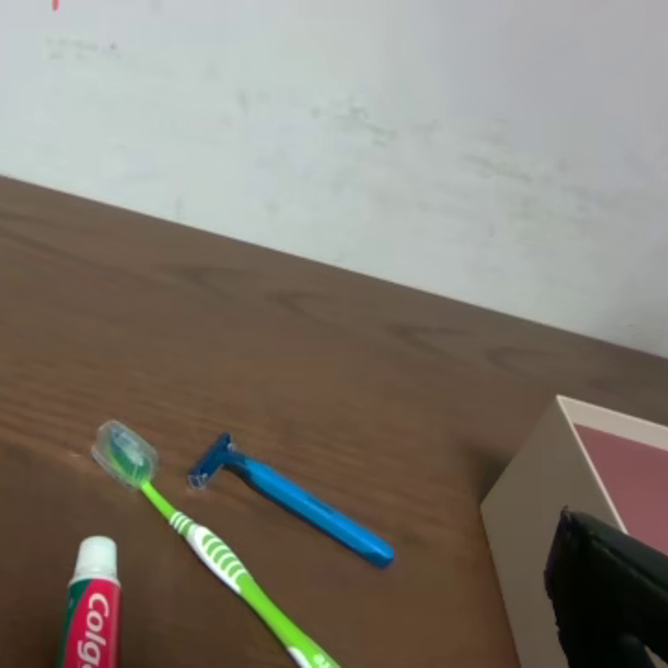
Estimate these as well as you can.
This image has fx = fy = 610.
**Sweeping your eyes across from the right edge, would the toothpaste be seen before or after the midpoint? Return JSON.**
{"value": "after"}

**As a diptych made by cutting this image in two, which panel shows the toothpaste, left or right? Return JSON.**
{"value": "left"}

